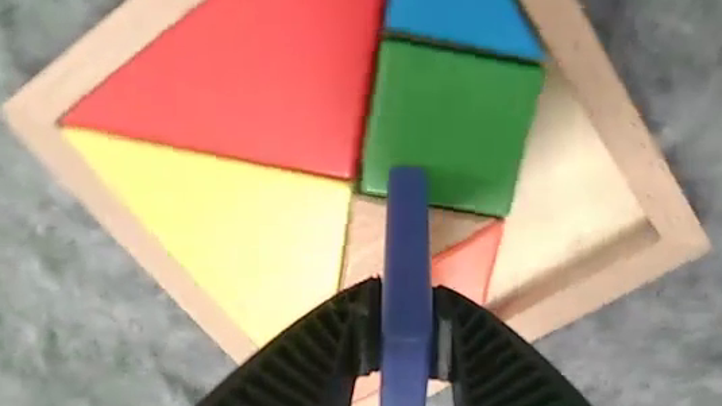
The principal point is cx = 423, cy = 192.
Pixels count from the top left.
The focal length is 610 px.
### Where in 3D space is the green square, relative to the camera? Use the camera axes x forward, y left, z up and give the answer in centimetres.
(14.4, -0.6, 1.9)

